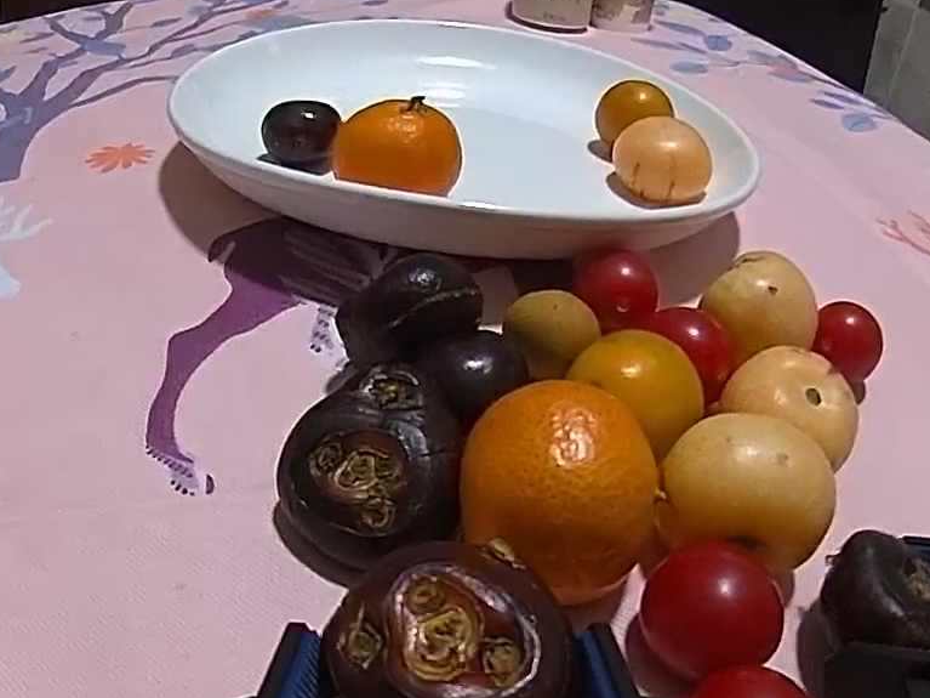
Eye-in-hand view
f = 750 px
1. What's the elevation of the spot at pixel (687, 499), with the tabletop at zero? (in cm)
2.6
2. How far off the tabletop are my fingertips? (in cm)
1.9
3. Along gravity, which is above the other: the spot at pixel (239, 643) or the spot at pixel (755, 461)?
spot at pixel (755, 461)
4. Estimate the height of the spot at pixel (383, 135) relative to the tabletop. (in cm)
4.0
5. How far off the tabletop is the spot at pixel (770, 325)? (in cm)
2.4
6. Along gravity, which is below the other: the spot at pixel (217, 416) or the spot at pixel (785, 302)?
spot at pixel (217, 416)
